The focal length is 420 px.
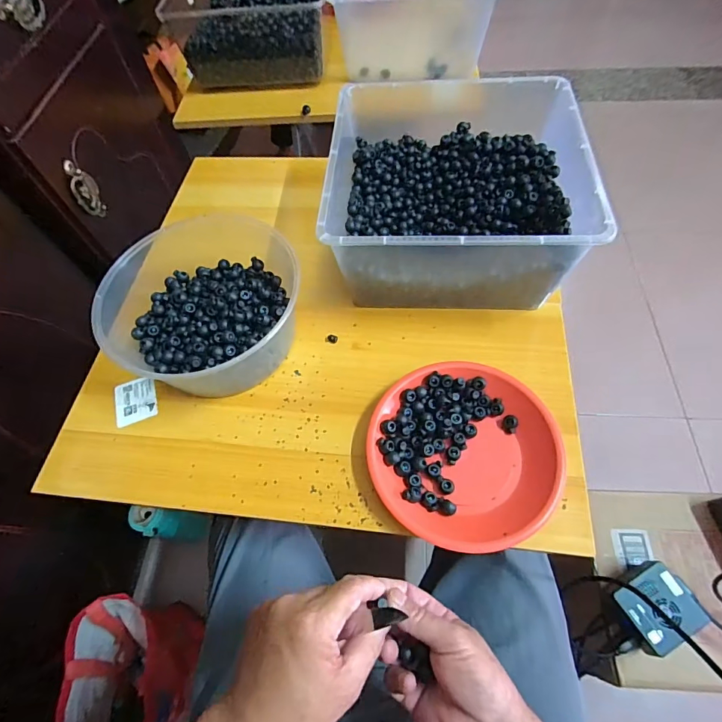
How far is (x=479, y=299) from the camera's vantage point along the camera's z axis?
52.5cm

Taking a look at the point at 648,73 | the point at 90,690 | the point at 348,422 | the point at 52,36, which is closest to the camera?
the point at 348,422

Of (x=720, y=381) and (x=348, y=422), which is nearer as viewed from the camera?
(x=348, y=422)

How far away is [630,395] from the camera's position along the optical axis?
3.476 feet

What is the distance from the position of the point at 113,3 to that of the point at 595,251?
1186mm

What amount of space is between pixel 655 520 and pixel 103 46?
1059 millimetres

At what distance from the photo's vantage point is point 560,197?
19.30 inches

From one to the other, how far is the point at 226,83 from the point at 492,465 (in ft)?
2.735

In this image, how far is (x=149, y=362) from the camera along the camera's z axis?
0.501m

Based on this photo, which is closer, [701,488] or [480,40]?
[480,40]

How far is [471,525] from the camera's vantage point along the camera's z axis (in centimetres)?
40.8

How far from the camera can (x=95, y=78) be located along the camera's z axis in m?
0.616

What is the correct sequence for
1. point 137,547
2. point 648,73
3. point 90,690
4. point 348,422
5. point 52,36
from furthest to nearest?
point 648,73 > point 137,547 > point 90,690 > point 52,36 > point 348,422

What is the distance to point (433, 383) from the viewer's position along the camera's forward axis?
0.470 m

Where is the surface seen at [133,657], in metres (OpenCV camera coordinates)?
(-0.424, 0.553, 0.777)

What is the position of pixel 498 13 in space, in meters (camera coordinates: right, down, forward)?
(0.733, -1.846, 2.217)

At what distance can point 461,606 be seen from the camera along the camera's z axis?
1.595 feet

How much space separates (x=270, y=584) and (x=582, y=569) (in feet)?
1.327

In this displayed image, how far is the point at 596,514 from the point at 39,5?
1.007 meters

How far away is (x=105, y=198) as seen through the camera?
0.652 m

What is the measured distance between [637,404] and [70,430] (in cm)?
116.9

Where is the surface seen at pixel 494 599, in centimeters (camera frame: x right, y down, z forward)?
(15.3, 27.3, 47.8)

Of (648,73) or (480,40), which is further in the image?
(648,73)
